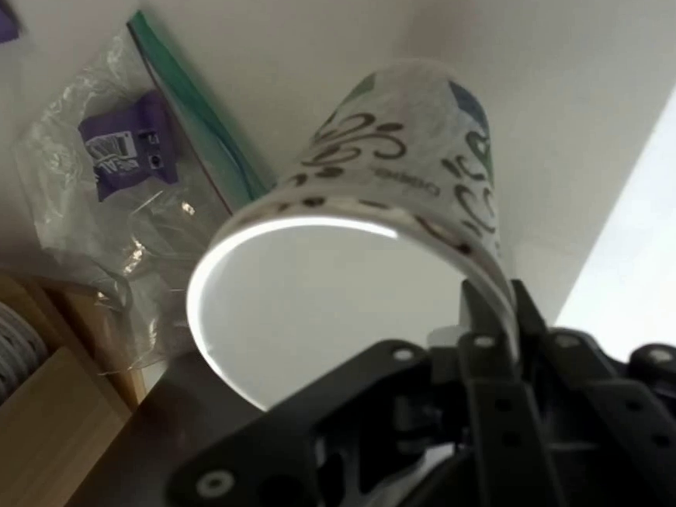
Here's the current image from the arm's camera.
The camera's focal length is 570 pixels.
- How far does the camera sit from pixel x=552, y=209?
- 11.5 in
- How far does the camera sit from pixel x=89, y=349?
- 16.4 in
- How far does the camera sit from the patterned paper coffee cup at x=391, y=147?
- 6.3 in
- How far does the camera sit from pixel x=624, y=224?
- 11.2 in
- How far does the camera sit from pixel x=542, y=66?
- 10.1 in
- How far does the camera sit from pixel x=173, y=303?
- 14.9 in
